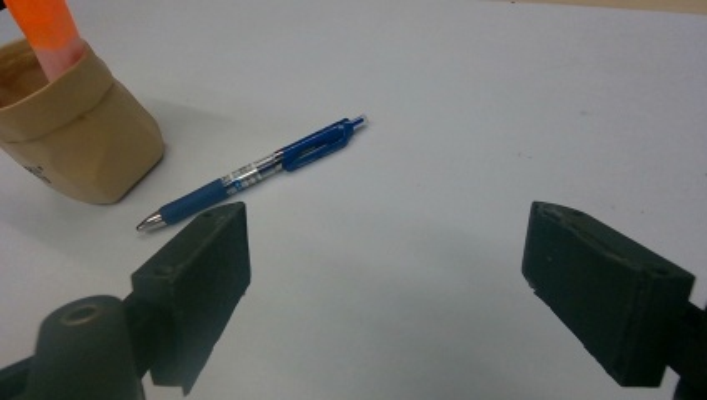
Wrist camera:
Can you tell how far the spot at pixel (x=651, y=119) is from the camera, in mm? 202mm
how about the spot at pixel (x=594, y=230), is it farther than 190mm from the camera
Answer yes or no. No
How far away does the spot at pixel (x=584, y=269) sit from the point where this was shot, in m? 0.076m
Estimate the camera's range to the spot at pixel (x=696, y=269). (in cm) 15.3cm
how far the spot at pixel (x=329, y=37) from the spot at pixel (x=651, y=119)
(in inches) 9.1in
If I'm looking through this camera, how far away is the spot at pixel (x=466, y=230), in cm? 17.9cm
